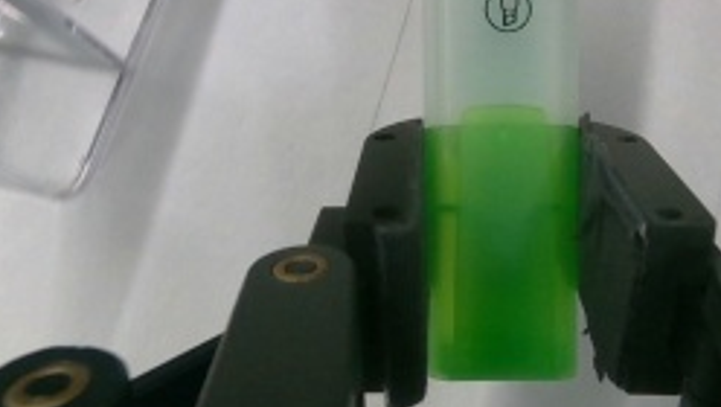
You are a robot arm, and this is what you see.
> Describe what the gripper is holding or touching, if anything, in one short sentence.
The gripper is holding a green and translucent pale cylindrical object that looks like a highlighter.
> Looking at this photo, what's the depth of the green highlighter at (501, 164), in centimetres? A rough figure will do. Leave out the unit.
9
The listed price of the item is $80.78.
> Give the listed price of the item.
$80.78
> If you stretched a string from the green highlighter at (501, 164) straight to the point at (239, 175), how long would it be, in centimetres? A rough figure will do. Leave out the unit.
11
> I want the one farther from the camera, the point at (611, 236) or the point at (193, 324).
point at (193, 324)
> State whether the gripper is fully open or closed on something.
closed on an object
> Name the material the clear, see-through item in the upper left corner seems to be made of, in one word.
plastic
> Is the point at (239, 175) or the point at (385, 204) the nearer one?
point at (385, 204)
